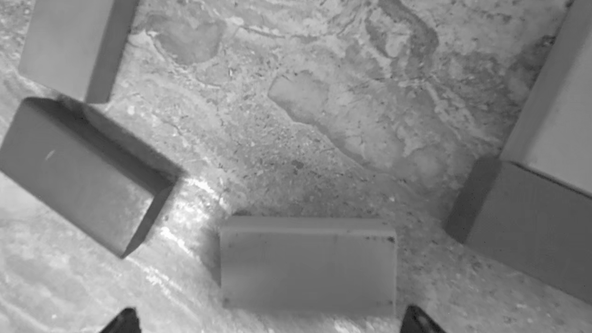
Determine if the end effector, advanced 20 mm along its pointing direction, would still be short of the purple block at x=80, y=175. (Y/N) Y
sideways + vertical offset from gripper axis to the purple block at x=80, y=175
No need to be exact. left 71 mm and up 29 mm
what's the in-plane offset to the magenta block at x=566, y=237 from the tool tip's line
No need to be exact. right 91 mm and up 21 mm
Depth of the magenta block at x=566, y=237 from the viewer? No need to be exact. about 97 mm
